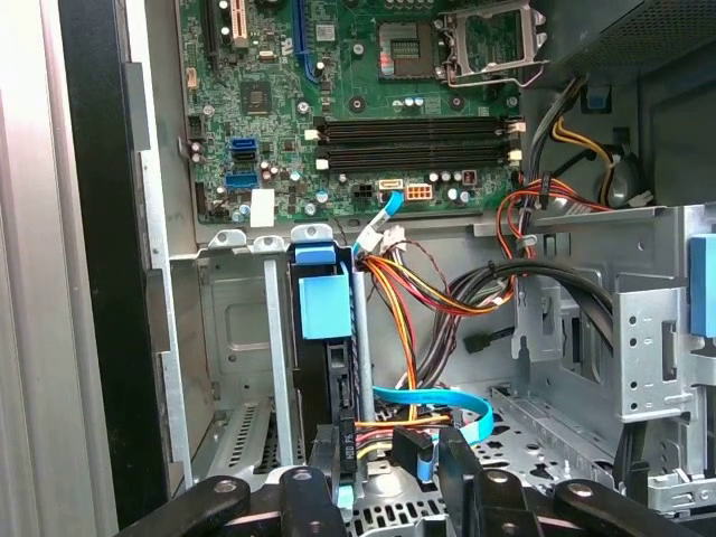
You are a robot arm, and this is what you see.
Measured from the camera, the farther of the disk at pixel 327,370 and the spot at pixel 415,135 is the spot at pixel 415,135.
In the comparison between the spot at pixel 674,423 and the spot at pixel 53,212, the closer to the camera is the spot at pixel 674,423.
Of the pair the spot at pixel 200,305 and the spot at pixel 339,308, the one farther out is the spot at pixel 200,305.
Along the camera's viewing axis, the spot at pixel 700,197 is 30.1 centimeters out.
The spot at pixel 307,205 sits 31.8 centimeters from the camera.
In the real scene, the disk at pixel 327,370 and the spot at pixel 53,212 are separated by 25.6 centimeters, point to point.
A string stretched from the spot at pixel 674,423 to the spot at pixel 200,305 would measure 29.6 centimeters.
